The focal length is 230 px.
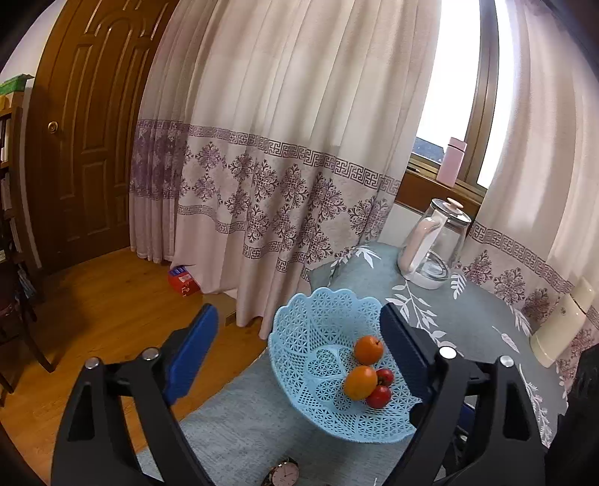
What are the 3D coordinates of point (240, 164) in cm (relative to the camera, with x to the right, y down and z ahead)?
(-23.4, -32.9, 88.4)

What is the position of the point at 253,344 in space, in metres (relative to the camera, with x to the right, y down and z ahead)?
(-0.214, 0.484, 1.034)

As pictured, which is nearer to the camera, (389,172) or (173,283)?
(389,172)

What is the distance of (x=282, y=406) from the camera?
20.0cm

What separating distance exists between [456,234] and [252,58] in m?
0.926

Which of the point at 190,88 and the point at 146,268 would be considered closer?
the point at 190,88

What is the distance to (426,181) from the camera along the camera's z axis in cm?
61.5

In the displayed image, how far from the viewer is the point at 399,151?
1.983 ft

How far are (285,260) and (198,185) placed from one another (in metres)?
0.596

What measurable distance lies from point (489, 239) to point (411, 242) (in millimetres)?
362

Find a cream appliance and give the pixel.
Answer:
[562,329]

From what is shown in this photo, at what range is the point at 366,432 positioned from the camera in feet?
0.542

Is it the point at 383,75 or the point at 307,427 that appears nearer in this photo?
the point at 307,427

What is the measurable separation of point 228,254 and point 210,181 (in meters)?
0.365

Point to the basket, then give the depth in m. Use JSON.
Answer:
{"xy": [311, 337], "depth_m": 0.280}

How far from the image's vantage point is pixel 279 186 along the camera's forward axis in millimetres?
782

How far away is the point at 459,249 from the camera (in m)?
0.465

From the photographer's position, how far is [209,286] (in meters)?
1.188

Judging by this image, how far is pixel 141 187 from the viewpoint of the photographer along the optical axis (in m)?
1.085
